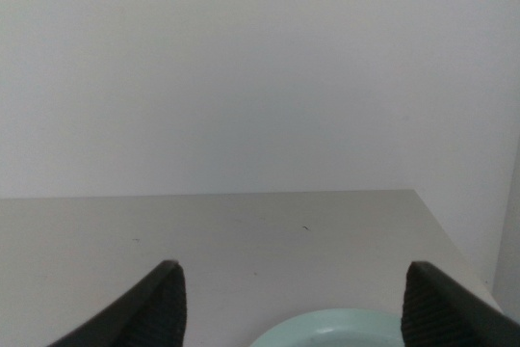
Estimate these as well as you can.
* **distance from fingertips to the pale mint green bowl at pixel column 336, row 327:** 10.7 in
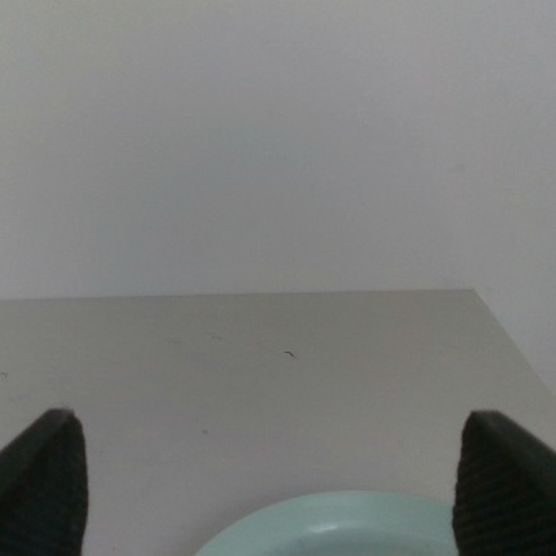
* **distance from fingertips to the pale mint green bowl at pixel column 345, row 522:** 10.7 in
